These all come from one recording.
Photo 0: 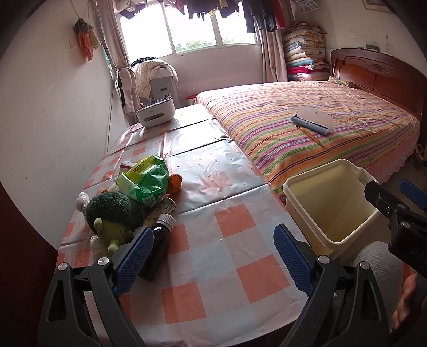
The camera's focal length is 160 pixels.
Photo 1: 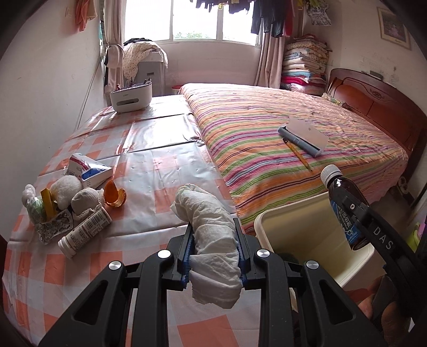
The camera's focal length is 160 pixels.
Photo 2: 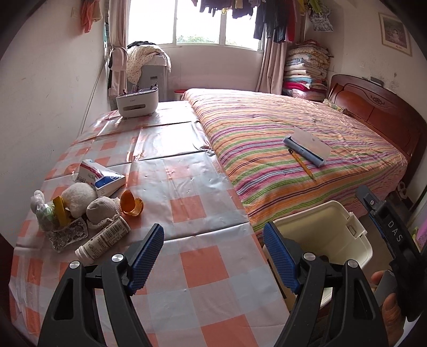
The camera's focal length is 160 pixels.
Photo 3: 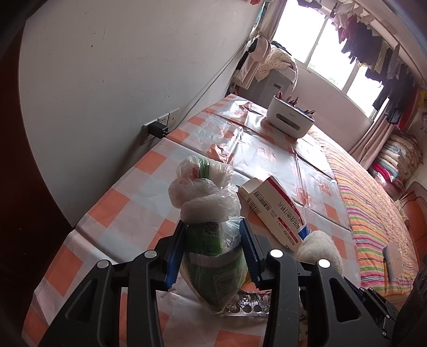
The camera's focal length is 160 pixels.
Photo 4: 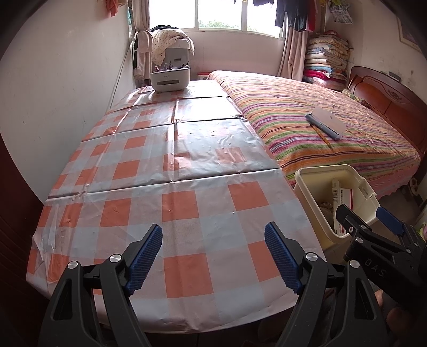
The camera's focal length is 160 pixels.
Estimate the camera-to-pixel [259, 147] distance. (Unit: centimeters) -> 36.9 cm
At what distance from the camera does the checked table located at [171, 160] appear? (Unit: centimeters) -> 33.3 cm
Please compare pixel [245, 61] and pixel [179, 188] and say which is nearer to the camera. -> Pixel [179, 188]
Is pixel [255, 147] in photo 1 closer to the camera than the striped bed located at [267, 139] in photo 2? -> Yes
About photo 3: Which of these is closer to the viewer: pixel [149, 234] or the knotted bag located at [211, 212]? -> The knotted bag located at [211, 212]
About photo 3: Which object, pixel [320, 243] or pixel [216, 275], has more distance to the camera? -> Pixel [320, 243]
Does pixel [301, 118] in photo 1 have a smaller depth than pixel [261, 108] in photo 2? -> Yes
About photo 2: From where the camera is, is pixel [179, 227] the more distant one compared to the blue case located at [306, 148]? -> No
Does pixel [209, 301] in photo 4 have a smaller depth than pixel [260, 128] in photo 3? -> Yes
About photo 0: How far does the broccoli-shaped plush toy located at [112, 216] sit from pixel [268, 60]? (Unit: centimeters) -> 304.3 cm
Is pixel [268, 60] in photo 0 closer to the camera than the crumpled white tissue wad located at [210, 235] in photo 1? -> No
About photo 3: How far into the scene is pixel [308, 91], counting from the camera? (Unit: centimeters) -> 188.3 cm
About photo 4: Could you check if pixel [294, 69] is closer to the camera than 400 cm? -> Yes
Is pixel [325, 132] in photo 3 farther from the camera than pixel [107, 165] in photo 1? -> Yes
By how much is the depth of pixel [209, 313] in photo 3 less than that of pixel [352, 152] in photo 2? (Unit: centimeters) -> 39.8 cm
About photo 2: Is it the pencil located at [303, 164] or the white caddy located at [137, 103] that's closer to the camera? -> The pencil
